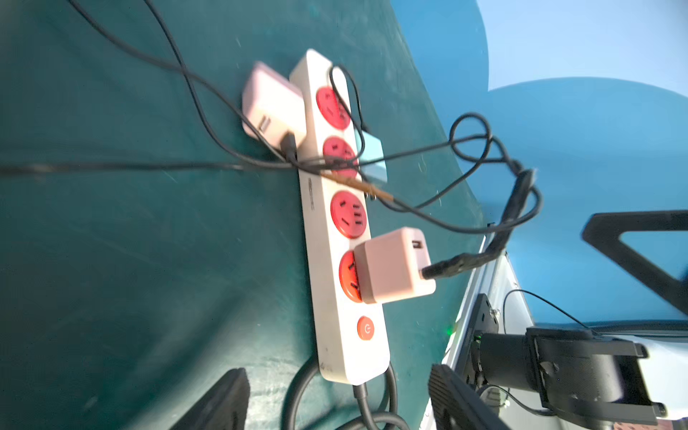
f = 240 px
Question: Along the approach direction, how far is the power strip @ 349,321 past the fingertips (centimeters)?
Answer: It's 5.9 cm.

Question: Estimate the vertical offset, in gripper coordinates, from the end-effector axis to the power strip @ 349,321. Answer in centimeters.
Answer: Move the gripper 4.0 cm down.

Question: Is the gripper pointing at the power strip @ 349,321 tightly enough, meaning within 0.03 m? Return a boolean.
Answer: false

